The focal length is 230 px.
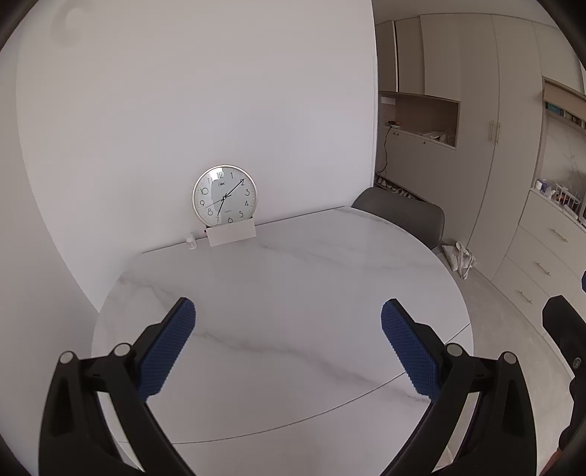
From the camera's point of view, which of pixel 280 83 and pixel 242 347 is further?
pixel 280 83

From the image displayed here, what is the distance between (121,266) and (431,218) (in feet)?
4.779

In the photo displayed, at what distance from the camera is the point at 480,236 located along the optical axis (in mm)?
1538

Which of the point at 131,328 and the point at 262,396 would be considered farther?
the point at 131,328

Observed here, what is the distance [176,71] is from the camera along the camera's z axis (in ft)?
1.890

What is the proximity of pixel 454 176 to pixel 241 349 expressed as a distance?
7.045ft

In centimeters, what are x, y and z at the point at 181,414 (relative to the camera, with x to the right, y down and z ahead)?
(-25.1, 40.2, 36.5)

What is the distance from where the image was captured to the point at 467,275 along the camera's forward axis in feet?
5.306

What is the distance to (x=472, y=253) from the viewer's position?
5.406 feet

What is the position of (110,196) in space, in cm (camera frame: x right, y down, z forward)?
(-73.0, -17.0, 70.4)

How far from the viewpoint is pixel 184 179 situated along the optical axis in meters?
0.808

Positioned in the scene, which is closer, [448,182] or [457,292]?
[457,292]

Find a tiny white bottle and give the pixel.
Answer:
[190, 243]

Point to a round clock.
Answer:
(225, 194)

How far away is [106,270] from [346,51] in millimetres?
1481

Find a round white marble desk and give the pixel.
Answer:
(292, 288)

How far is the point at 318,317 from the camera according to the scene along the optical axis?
0.605 m

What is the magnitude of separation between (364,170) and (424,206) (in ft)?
1.148

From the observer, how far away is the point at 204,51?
22.49 inches

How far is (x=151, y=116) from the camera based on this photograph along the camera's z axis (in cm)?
62.9

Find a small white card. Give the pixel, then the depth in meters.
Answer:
(231,234), 0.898 meters
